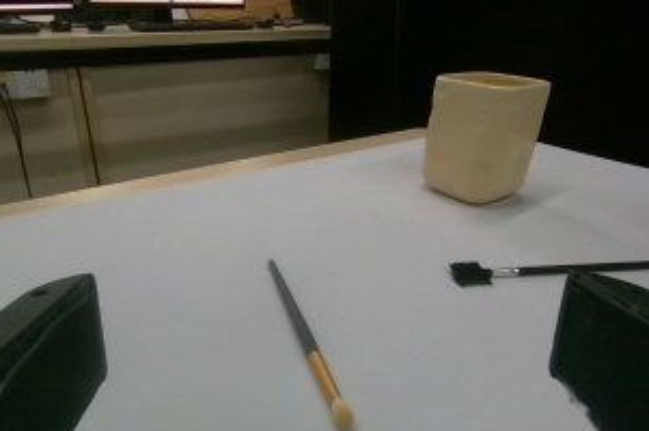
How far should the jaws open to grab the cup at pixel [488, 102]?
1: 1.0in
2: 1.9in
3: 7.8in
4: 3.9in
4: 3.9in
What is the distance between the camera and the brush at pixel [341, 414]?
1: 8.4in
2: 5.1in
1: 8.4in
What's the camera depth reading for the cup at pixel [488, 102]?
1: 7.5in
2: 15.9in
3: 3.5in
2: 15.9in
